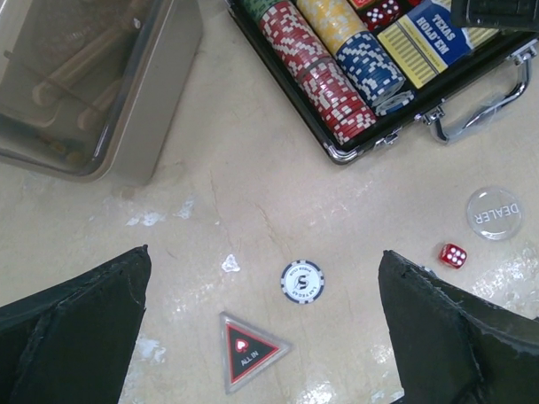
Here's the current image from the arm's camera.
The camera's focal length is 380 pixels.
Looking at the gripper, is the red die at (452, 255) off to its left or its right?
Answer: My answer: right.
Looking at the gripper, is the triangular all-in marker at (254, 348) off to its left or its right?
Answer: My answer: left.
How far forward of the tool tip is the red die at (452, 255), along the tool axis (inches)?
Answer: Approx. 4.1 in.
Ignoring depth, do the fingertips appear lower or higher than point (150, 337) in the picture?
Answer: In the picture, the fingertips appear higher than point (150, 337).
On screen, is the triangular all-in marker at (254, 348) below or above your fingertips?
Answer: In the photo, the triangular all-in marker at (254, 348) is below the fingertips.
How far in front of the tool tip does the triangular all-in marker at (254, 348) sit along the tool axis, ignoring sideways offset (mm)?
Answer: Roughly 44 mm.
